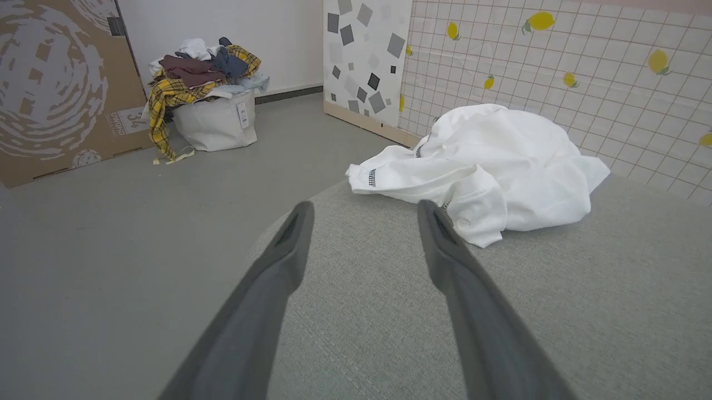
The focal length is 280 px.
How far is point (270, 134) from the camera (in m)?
1.474
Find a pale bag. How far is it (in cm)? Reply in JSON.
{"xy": [216, 125], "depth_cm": 120.1}
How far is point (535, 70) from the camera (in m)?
0.854
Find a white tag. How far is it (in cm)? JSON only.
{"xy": [243, 114], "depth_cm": 123.8}
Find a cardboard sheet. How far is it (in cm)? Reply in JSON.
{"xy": [55, 83], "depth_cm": 97.6}
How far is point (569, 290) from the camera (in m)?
0.231
